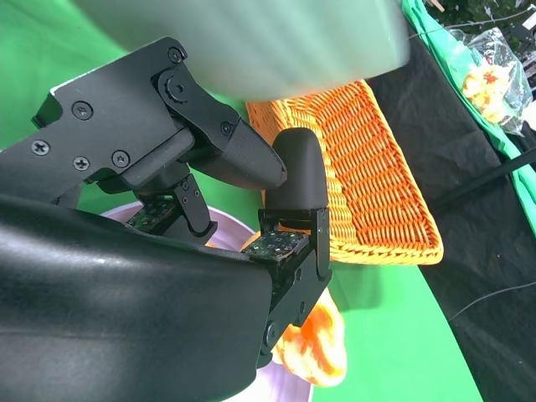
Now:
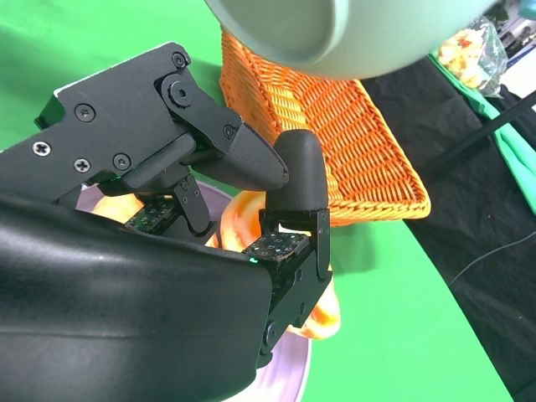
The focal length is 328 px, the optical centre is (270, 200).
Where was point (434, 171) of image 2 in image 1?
[446, 203]
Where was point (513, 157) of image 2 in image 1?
[529, 199]
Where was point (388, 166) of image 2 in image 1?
[403, 205]
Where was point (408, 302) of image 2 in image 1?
[410, 343]
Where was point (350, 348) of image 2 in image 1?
[349, 388]
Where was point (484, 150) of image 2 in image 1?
[500, 188]
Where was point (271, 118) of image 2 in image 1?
hidden
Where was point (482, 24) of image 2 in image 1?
[510, 62]
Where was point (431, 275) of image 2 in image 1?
[435, 315]
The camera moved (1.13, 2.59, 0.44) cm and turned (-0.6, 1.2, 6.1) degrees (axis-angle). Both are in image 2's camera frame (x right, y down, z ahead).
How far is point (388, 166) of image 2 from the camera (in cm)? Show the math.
Same point in image 1: (403, 205)
Lens distortion: small
Without the rotation = (403, 205) rotated by (0.6, -1.2, -6.1) degrees = (395, 188)
Parallax in y = 188 - 166 = 22 px
Pixels from centre = 188 - 200 = -12 px
Depth = (focal length * move down - pixels from centre * move ahead) / parallax = (328 * 2.59 - (-12) * 0.44) / 22 = (849.52 - (-5.28)) / 22 = 854.8 / 22 = 38.9 cm
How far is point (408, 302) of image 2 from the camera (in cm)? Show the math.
Same point in image 1: (410, 343)
Lens distortion: small
Without the rotation = (410, 343) rotated by (0.6, -1.2, -6.1) degrees = (415, 323)
Parallax in y = 323 - 302 = 21 px
Pixels from centre = 323 - 200 = 123 px
Depth = (focal length * move down - pixels from centre * move ahead) / parallax = (328 * 2.59 - 123 * 0.44) / 21 = (849.52 - 54.12) / 21 = 795.4 / 21 = 37.9 cm
